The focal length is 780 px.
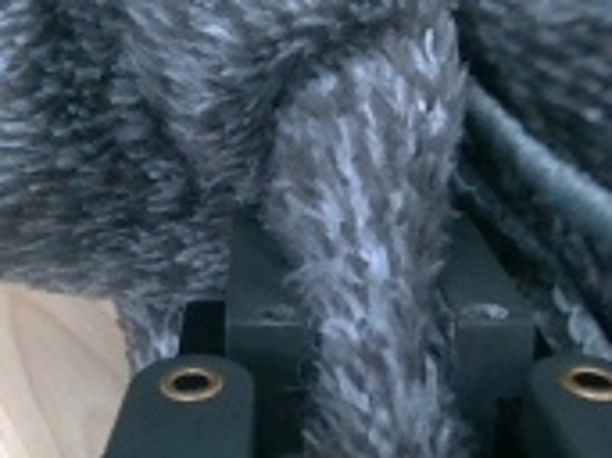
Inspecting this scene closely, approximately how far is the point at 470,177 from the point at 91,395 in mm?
96

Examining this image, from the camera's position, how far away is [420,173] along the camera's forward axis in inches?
3.21

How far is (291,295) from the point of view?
3.21 inches

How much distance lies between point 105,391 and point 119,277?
0.055 metres

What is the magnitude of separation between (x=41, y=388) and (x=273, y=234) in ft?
0.302

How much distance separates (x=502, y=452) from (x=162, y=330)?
2.09 inches

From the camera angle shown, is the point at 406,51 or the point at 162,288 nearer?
the point at 406,51

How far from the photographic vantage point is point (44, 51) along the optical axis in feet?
0.296

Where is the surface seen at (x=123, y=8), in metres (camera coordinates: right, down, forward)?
(-0.021, -0.025, 0.088)

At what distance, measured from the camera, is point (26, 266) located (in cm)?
10.9

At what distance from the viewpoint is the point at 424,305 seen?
7.9cm

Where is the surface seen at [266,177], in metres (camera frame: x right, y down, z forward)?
(-0.005, -0.006, 0.093)

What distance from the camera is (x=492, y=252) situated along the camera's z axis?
96 mm

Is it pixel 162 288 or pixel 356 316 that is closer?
pixel 356 316

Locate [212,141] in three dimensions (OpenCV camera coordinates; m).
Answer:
(-0.011, -0.010, 0.092)

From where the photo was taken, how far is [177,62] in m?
0.087

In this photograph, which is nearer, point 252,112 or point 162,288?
point 252,112

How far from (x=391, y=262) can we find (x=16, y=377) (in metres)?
0.110

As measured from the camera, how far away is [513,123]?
0.094 meters

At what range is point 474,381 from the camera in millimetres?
77
